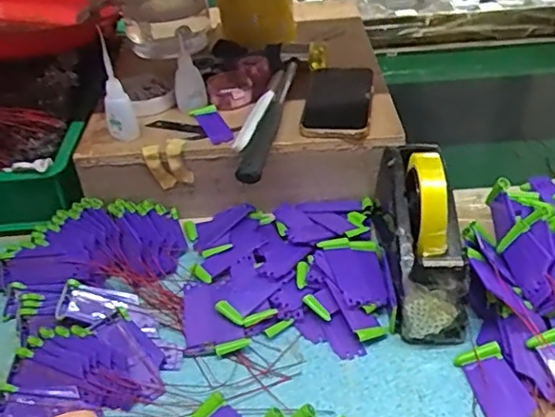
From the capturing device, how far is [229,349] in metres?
0.528

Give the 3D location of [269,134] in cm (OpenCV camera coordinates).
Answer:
(-0.8, -7.8, 64.4)

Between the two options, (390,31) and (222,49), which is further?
(390,31)

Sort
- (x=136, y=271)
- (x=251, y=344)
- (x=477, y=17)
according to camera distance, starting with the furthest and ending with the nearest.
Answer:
1. (x=477, y=17)
2. (x=136, y=271)
3. (x=251, y=344)

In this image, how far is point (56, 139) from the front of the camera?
2.365 feet

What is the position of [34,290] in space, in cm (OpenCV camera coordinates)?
(-23.6, 8.0, 58.9)

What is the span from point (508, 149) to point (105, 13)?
1.896 ft

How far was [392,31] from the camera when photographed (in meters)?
1.022

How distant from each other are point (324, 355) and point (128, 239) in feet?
0.766

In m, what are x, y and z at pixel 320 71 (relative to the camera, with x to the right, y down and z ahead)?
(0.054, -0.173, 0.767)

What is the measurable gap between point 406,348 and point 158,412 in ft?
0.704

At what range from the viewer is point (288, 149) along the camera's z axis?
640mm

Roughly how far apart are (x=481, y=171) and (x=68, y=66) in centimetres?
57.1

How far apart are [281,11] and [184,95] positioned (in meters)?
0.244

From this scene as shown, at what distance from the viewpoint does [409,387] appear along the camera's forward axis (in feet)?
1.620

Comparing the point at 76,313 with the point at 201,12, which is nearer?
the point at 76,313

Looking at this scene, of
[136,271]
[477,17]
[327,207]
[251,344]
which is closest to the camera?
[251,344]

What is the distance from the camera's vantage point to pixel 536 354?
0.486 meters

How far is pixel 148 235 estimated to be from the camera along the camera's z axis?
0.618 m

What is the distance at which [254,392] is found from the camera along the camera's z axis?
1.627 ft

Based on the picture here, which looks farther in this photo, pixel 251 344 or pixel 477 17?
pixel 477 17

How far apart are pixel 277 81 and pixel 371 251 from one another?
23.9cm

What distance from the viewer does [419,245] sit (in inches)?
20.79
